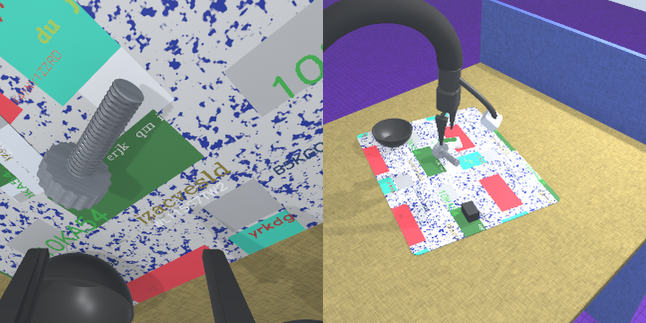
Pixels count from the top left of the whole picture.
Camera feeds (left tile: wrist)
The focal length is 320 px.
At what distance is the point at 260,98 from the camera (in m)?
0.203

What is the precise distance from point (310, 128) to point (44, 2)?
18.1cm

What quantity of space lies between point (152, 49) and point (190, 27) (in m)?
0.024

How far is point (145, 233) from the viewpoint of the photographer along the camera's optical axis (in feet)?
0.947

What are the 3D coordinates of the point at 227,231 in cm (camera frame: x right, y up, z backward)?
(5.8, -6.3, -28.6)

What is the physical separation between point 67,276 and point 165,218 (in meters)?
0.094

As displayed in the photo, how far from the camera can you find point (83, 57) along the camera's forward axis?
0.185 m

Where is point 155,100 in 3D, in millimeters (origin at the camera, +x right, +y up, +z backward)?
(-4, 39, -203)

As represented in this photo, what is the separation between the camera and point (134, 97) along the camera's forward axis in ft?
0.555

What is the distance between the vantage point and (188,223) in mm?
279

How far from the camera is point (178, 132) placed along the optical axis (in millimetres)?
219

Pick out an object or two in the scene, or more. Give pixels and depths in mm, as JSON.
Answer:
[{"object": "bolt", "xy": [79, 169], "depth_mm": 197}, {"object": "bowl", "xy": [82, 295], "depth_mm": 340}]

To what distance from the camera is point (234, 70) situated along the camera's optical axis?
191mm

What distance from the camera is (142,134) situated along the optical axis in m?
0.220
